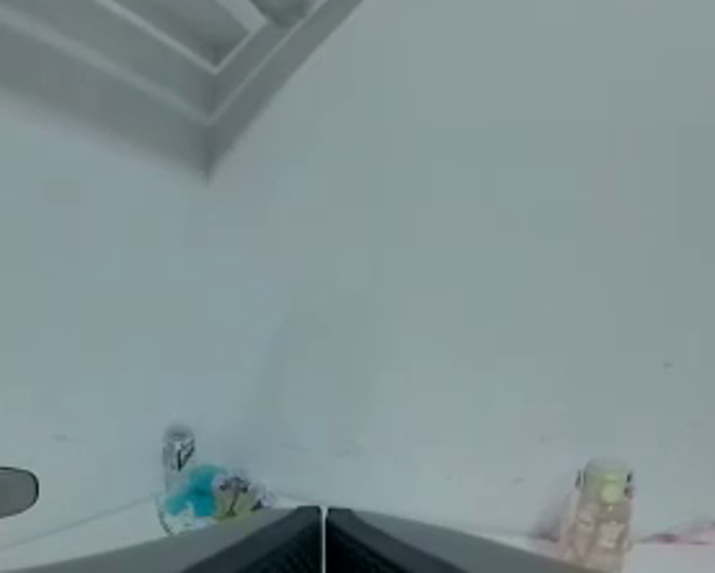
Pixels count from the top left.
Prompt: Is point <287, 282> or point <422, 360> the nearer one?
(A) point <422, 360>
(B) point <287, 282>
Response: (A)

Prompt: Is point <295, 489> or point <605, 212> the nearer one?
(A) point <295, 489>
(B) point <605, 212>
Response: (B)

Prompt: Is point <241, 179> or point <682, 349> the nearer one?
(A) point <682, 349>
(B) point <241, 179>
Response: (A)

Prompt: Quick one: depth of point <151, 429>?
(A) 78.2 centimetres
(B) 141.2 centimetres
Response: (A)

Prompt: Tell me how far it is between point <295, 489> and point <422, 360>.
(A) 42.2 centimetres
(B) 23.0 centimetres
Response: (A)

